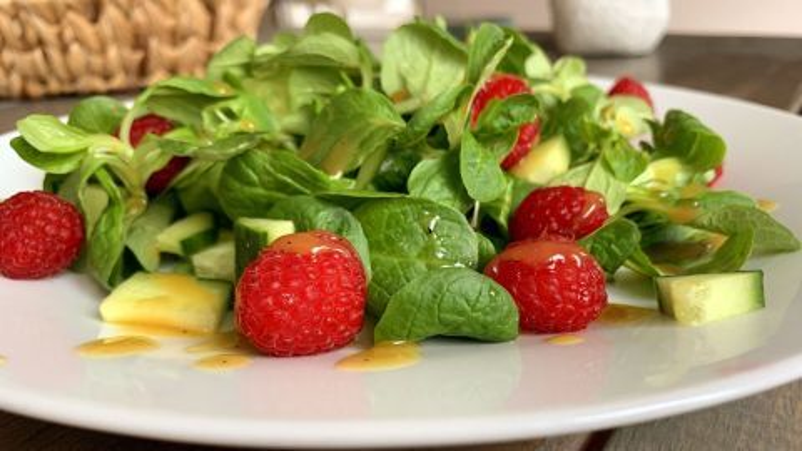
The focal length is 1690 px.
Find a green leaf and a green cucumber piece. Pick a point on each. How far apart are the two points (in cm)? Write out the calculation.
Green leaf: at (450, 308), depth ~ 27.4 cm
Green cucumber piece: at (710, 296), depth ~ 27.7 cm
Gap across the image ~ 4.3 cm
Depth gap = 27.7 - 27.4 = 0.3 cm
Straight-line distance = sqrt(gap across the image**2 + depth gap**2) = sqrt(4.3**2 + 0.3**2) = 4.3 cm
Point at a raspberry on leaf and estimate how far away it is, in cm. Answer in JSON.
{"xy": [303, 296], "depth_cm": 27.2}
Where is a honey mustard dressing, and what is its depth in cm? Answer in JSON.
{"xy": [383, 356], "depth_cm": 26.7}
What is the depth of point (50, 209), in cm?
32.3
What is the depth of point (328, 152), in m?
0.325
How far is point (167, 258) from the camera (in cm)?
33.1
